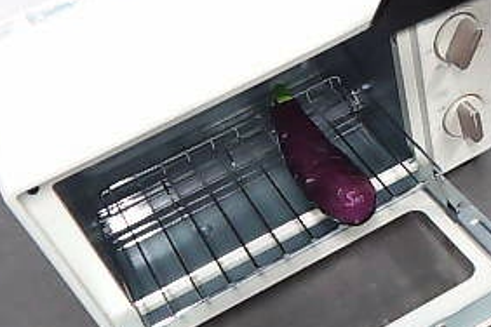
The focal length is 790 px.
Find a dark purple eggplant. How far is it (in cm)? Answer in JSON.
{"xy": [331, 181], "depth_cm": 56.5}
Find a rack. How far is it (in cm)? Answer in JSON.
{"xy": [195, 221], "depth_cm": 68.3}
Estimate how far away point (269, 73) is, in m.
0.516
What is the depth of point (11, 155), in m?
0.513
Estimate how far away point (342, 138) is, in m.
0.705
